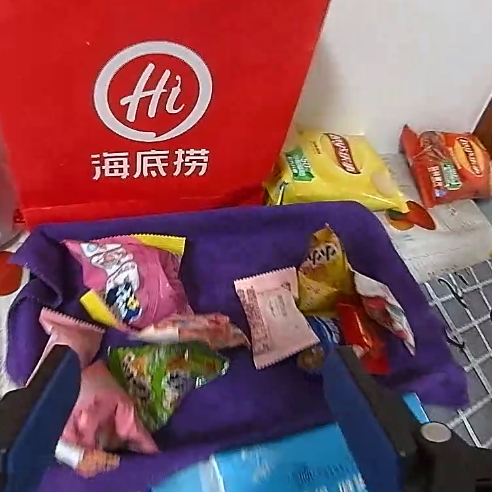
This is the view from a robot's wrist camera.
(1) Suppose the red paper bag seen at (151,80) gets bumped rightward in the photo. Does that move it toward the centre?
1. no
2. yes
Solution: 2. yes
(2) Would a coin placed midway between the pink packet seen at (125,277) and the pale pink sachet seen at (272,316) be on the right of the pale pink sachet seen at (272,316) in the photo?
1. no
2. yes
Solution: 1. no
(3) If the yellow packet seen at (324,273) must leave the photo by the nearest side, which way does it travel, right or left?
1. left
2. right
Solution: 2. right
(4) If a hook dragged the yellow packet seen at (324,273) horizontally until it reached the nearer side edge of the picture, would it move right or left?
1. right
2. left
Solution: 1. right
